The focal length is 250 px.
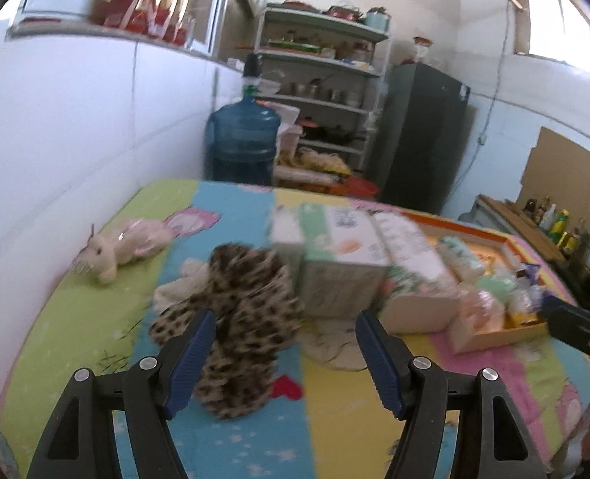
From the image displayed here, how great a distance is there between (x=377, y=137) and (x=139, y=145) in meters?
2.160

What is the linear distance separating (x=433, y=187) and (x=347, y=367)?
88.82 inches

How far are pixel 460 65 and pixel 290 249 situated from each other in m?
2.835

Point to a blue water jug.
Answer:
(244, 141)

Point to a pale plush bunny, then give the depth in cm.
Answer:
(119,249), 20.4 cm

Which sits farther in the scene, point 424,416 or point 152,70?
point 152,70

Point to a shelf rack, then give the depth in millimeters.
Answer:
[325, 84], 1881 millimeters

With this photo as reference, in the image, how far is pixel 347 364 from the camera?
0.575 ft

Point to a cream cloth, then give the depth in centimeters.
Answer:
[333, 342], 19.0 centimeters

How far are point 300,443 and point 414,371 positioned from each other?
0.349 feet

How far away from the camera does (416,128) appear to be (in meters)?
1.663

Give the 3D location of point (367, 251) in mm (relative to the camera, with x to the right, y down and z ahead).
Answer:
(57, 9, 189)

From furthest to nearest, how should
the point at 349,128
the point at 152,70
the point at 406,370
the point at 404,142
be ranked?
the point at 349,128
the point at 404,142
the point at 152,70
the point at 406,370

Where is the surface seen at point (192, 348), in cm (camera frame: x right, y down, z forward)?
(-3.9, 4.1, 8.2)

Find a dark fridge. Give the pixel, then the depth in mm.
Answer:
(422,141), 1725 mm

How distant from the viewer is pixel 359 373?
0.169 meters

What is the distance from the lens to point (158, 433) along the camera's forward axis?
0.040 m

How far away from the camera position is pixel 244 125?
33.39 inches

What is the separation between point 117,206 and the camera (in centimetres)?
32.5

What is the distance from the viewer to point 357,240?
19.7 cm

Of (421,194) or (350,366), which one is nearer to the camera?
(350,366)

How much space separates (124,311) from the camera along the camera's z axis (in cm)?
17.4
